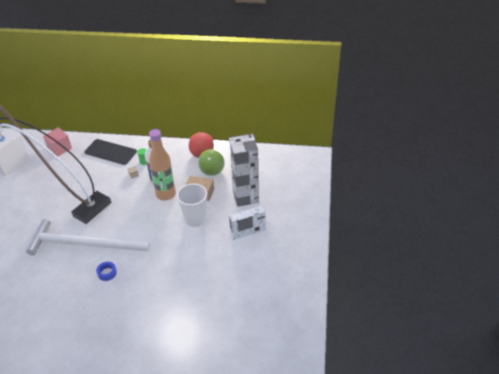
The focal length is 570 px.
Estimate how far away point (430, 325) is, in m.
2.155
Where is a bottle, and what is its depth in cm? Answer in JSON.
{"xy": [161, 168], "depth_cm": 158.3}
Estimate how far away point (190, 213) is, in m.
1.546
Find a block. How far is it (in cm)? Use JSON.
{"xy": [59, 138], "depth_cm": 180.0}
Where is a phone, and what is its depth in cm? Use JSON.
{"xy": [111, 151], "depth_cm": 182.4}
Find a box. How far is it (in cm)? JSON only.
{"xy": [247, 222], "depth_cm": 152.9}
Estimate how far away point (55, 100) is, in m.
2.231
